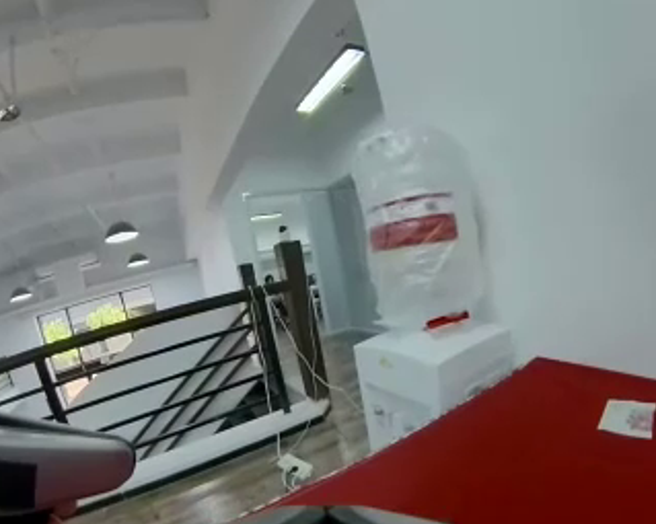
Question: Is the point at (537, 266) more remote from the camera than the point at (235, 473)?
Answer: no

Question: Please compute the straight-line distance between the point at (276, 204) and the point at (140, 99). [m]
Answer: 2.39 meters

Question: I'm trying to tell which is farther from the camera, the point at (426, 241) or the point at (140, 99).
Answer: the point at (140, 99)

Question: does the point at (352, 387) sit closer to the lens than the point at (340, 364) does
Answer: yes

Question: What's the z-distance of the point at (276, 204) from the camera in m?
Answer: 4.97 meters

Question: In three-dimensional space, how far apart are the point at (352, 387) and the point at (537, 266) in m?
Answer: 2.25 meters

